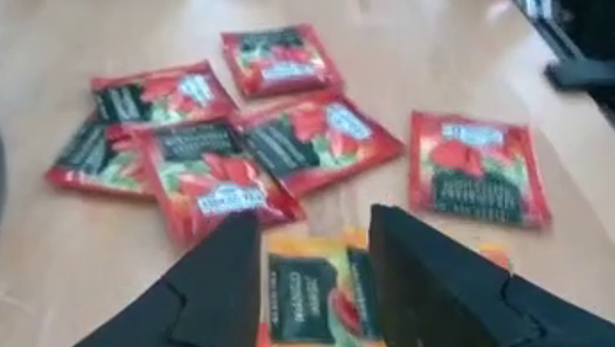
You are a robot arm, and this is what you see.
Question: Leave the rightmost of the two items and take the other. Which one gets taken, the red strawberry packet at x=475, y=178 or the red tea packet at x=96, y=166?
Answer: The red tea packet.

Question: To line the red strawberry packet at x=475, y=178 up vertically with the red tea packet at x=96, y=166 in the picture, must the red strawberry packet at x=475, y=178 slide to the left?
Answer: Yes.

